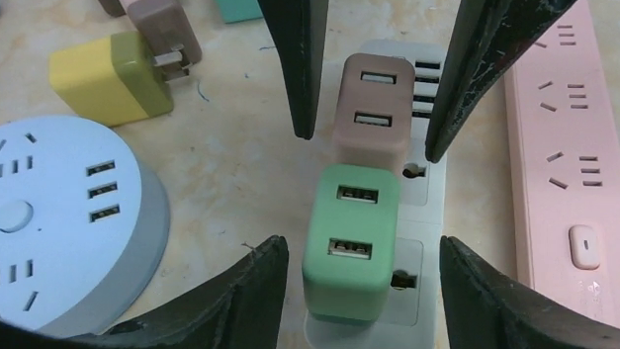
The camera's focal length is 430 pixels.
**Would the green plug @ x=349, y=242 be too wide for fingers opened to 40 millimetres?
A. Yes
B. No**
B.

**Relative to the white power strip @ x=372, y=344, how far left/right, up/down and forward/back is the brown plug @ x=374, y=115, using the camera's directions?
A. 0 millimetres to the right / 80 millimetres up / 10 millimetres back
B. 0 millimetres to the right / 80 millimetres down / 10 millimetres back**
A.

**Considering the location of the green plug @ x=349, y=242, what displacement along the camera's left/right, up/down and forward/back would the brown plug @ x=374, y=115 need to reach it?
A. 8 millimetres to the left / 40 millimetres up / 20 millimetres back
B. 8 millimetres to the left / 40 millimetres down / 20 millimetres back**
B.

